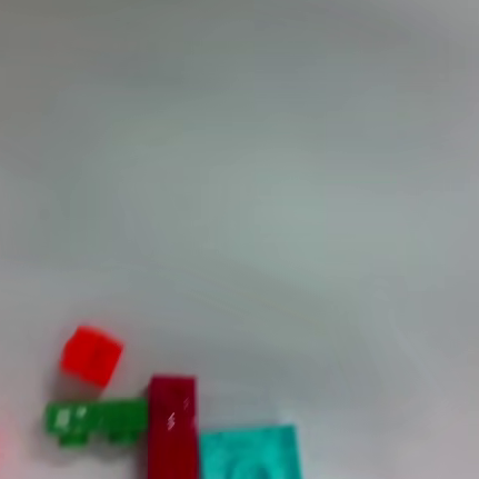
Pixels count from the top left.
Zoomed in at the bottom of this image and scrolling up, which of the dark red bar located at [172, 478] or the small bright red block located at [90, 353] comes into view first?
=> the dark red bar
Which side edge of the image is the small bright red block located at [90, 353] not nearer to than the dark red bar, right or left?
=> right
In the camera image, the small bright red block located at [90, 353] is absent from which side of the dark red bar: right or left?
=> right
If the green brick located at [120, 420] gets towed away from the middle of the image, which side goes first, right or left?
=> left
